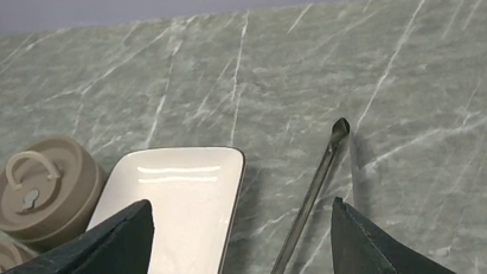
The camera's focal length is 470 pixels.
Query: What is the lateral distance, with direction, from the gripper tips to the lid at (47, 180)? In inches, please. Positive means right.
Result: -8
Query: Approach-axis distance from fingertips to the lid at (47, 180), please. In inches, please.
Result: 8
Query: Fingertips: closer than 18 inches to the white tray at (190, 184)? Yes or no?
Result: yes
